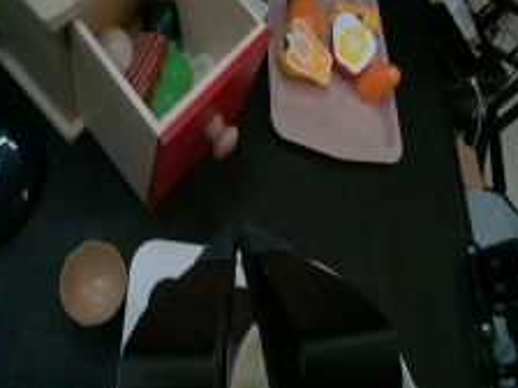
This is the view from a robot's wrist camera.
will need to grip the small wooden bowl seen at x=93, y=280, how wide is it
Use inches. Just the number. 1.6
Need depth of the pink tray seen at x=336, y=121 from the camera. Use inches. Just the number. 15.2
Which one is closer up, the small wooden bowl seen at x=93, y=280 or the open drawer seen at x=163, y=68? small wooden bowl
